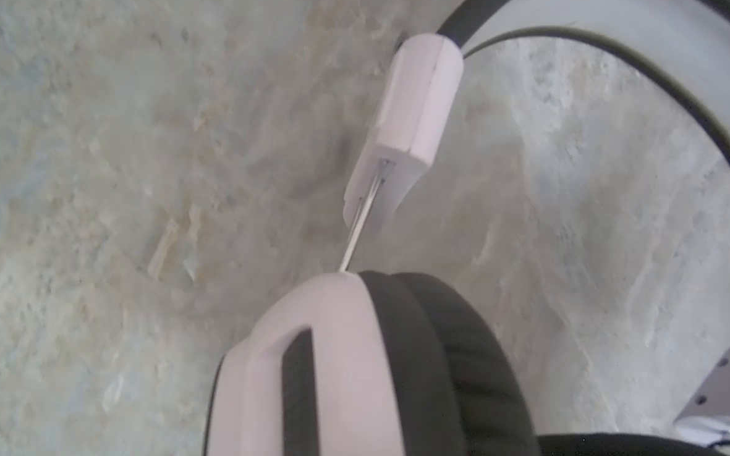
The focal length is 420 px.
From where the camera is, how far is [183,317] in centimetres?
12.7

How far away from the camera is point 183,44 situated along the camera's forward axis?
13.5 cm

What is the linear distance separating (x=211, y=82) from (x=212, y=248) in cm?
5.0

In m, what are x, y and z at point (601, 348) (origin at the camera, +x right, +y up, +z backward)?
(0.103, -0.052, -0.192)

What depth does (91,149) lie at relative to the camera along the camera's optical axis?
0.12 metres

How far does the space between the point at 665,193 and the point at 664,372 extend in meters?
0.08

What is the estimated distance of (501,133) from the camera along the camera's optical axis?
179 mm

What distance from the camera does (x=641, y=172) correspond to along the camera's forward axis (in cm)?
20.6

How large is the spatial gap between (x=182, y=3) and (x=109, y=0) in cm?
2.1

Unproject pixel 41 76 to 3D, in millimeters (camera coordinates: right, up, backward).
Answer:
(-96, 42, -119)

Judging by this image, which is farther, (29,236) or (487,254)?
(487,254)

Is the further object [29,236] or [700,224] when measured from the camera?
[700,224]

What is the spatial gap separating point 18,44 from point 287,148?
0.272 ft

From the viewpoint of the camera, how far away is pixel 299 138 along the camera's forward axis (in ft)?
0.48

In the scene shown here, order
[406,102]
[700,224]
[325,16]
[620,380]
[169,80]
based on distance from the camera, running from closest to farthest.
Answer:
[406,102]
[169,80]
[325,16]
[620,380]
[700,224]

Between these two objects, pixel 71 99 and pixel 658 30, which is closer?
pixel 71 99

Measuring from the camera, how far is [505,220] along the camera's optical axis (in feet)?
0.58

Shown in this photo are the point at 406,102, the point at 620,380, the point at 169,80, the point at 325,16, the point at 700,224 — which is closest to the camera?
the point at 406,102

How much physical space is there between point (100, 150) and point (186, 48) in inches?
1.61

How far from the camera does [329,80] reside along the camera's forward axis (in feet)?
0.50

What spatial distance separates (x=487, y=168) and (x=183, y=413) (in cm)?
14.2

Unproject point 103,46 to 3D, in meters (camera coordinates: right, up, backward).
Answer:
(-0.081, 0.051, -0.126)

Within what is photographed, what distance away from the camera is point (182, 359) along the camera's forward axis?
0.13 metres
